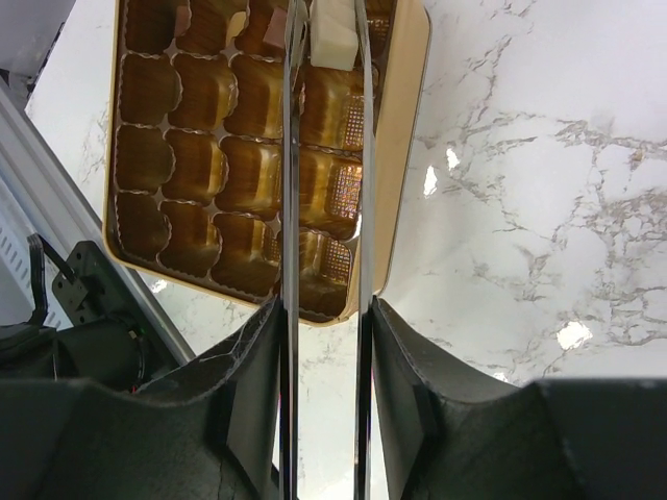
[request] Say the depth of point <370, 328>.
[reply] around 14.0cm
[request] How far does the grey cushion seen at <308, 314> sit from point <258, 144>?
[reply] can't see any grey cushion
[request] Where in the image do you see a white chocolate, and how far from the camera (in cm)?
[reply] <334, 36>, 19.0cm
